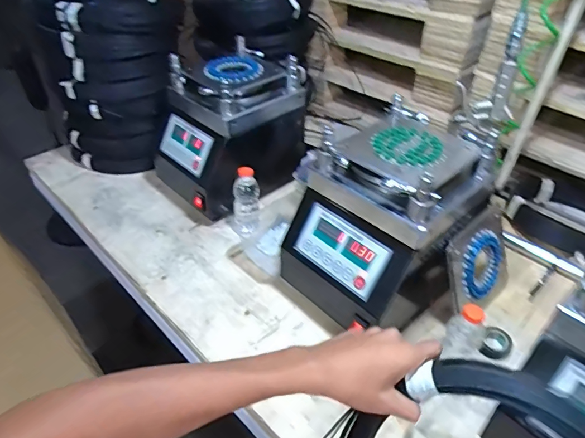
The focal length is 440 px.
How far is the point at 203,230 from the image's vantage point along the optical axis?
3.140 ft

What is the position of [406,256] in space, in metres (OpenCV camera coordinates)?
(0.162, 0.054, 0.621)

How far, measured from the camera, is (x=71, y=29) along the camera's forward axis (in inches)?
36.76

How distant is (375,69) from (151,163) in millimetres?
807

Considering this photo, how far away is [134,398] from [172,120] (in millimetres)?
734

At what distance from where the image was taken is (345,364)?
420mm

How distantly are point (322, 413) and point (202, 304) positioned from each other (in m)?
0.299

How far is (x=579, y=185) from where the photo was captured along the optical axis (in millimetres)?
1016

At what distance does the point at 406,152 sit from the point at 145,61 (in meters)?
0.646

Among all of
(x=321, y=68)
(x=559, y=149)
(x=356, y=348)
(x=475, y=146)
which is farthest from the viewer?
(x=321, y=68)

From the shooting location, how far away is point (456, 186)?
648 millimetres

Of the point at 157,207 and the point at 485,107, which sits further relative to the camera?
the point at 157,207

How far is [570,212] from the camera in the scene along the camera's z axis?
3.417ft

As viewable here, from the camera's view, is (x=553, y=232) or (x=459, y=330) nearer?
(x=459, y=330)

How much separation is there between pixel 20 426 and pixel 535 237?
0.948 meters

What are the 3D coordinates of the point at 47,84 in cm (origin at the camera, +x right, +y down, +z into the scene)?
(-99.8, -54.6, 177.2)

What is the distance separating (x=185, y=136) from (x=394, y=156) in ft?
1.611

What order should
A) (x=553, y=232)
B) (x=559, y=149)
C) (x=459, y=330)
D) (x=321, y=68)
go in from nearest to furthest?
1. (x=459, y=330)
2. (x=553, y=232)
3. (x=559, y=149)
4. (x=321, y=68)

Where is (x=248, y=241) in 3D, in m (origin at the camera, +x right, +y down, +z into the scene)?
(-0.092, 0.046, 0.904)

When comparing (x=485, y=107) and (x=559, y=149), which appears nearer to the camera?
(x=485, y=107)

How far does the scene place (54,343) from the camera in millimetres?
1333

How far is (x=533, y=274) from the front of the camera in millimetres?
834

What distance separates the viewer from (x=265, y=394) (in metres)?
0.402
